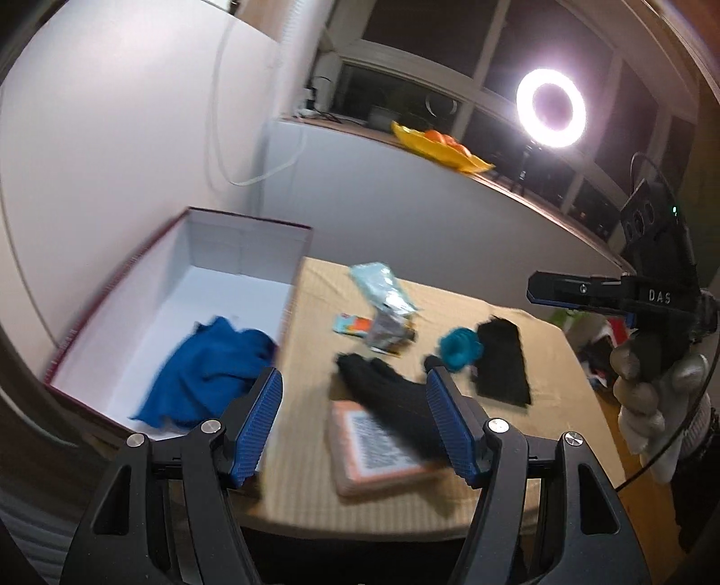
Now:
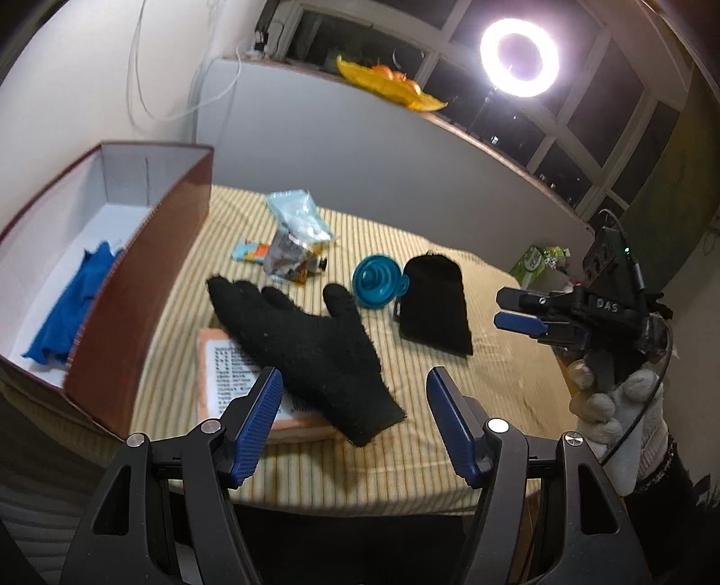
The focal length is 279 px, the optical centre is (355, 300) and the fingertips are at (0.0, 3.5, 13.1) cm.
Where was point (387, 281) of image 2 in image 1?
[466, 348]
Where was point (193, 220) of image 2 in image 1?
[297, 296]
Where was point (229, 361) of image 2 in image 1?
[369, 428]
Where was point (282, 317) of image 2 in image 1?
[399, 388]
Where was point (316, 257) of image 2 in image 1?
[408, 330]
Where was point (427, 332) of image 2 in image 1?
[495, 388]
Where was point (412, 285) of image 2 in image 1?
[485, 350]
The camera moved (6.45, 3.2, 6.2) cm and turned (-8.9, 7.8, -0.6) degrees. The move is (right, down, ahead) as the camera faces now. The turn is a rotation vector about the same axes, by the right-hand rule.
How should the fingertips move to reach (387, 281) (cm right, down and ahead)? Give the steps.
Same point in image 1: (466, 348)
Lens distortion: too large to triangulate
Depth by eye ≈ 32.9 cm
Right of the camera = (x − centre x) × depth ÷ focal length = (387 − 355) × 32.9 ÷ 279 = 3.8 cm
Down from the camera = (y − centre y) × depth ÷ focal length = (281 − 300) × 32.9 ÷ 279 = -2.2 cm
Offset = (right, down, depth) − fingertips = (3.8, -2.2, 32.9) − (0.0, 3.5, 13.1) = (3.8, -5.7, 19.8) cm
Is that point where the fingertips would close? no
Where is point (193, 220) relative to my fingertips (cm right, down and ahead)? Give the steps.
Same point in image 1: (297, 296)
Lens distortion: too large to triangulate
Depth by eye ≈ 26.8 cm
Right of the camera ≈ -18.4 cm
Down from the camera ≈ -9.1 cm
Offset = (right, down, depth) − fingertips = (-18.4, -9.1, 26.8) − (0.0, 3.5, 13.1) = (-18.4, -12.6, 13.7) cm
Is that point where the fingertips would close? no
